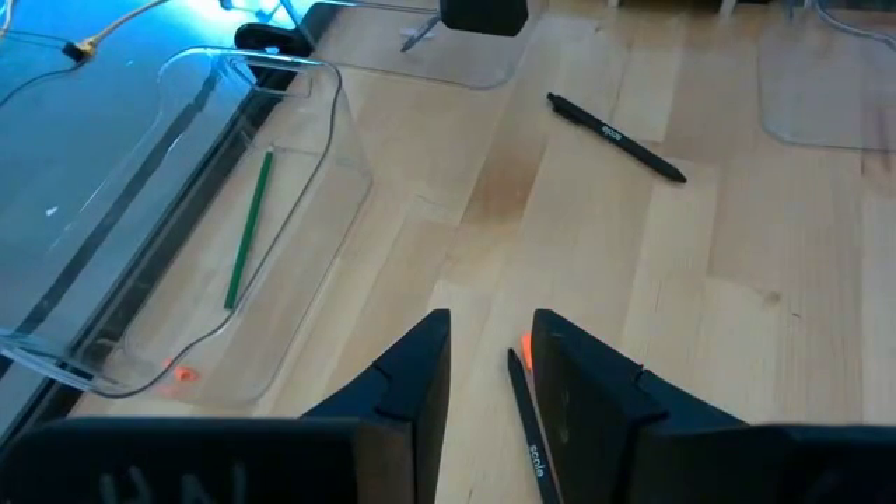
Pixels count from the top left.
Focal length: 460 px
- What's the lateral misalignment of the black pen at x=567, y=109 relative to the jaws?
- 9 cm to the right
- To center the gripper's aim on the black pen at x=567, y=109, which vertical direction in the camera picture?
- up
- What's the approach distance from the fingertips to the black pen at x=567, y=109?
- 33 cm
